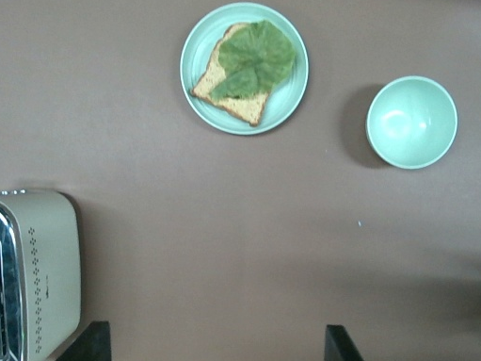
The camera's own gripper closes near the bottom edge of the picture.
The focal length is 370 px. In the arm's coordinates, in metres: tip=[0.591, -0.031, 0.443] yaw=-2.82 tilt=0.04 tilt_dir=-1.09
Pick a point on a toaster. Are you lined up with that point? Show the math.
Toaster: at (8, 270)
Going straight down, the gripper lands at: (237, 231)
Error right in the picture ~ -0.277 m
Error up in the picture ~ -0.024 m
Picture right, in the arm's axes = (cos(yaw), sin(yaw)) = (cos(-2.82), sin(-2.82)) = (-0.949, -0.316)
Picture up, in the arm's axes = (-sin(yaw), cos(yaw)) = (0.316, -0.949)
Move = error right * picture right + error up * picture up = -0.277 * (-0.949, -0.316) + (-0.024) * (0.316, -0.949) = (0.255, 0.110) m
New position = tip + move = (0.591, -0.031) + (0.255, 0.110) = (0.846, 0.079) m
Length of the move = sqrt(0.255**2 + 0.110**2) = 0.278 m
Lined up (within 0.02 m)? 0.278 >= 0.02, so no
